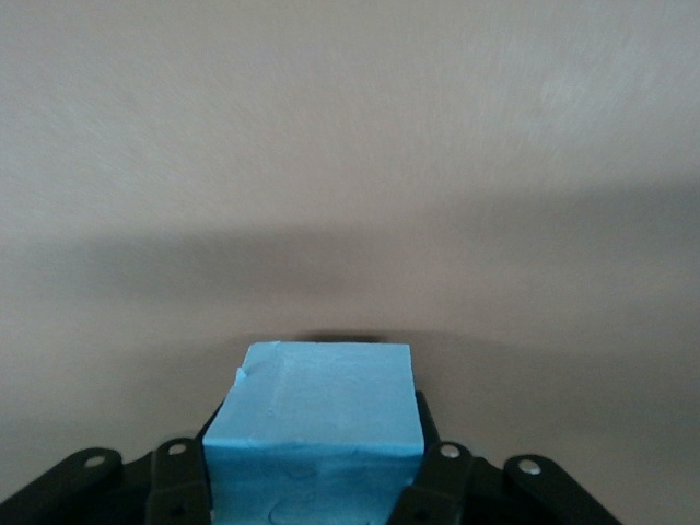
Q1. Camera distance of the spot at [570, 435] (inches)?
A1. 7.2 in

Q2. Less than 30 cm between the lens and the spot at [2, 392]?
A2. yes

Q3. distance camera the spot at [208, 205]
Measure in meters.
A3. 0.169 m

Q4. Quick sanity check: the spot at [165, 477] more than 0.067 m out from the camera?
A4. yes

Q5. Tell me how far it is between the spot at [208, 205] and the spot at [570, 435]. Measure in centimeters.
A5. 18.2 cm

